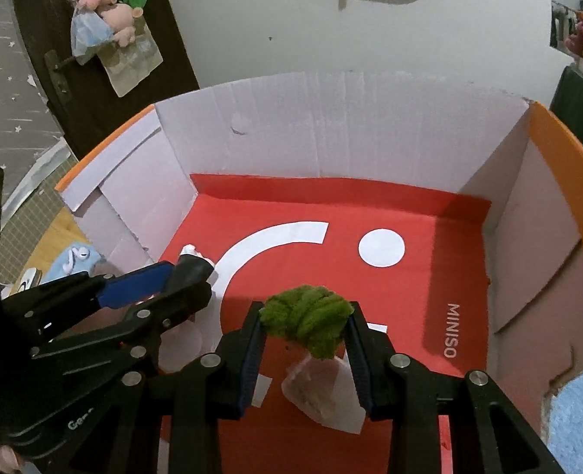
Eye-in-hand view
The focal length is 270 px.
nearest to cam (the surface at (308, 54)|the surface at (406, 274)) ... The surface at (406, 274)
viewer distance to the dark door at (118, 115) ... 0.943 m
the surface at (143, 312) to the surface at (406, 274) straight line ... 0.155 m
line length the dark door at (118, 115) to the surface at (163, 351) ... 1.239 m
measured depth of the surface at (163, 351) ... 0.144 m
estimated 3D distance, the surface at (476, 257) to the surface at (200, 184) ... 0.244 m
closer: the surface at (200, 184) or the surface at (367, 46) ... The surface at (200, 184)
